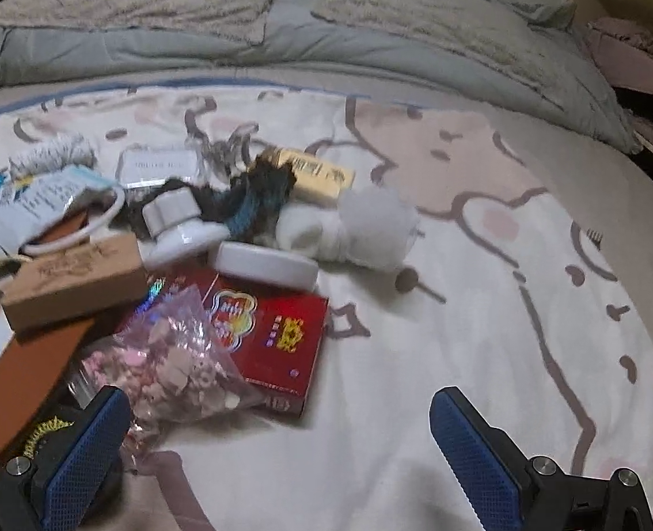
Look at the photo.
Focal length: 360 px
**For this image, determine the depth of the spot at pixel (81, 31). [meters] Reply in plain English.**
In camera coordinates, the spot at pixel (81, 31) has a depth of 0.473 meters.

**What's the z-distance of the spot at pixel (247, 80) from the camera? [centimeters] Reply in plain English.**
The distance between the lens and the spot at pixel (247, 80) is 42.1 centimeters.

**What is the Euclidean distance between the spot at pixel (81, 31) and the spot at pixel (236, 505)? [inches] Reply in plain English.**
Taking depth into account, the spot at pixel (81, 31) and the spot at pixel (236, 505) are 31.9 inches apart.

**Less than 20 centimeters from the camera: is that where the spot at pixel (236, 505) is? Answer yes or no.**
yes

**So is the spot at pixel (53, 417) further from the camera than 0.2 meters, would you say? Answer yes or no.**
no

